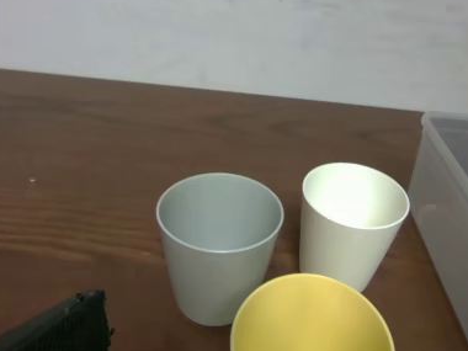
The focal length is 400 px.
the yellow cup @ column 310, row 339 up/down offset (gripper frame) (inches; count up as positive): -4.6
tool tip to the yellow cup @ column 310, row 339 along axis (inches): 3.5
the yellow cup @ column 310, row 339 horizontal side vs hand: right
the white cup @ column 355, row 203 along-axis offset from fingertips (inches): 8.1
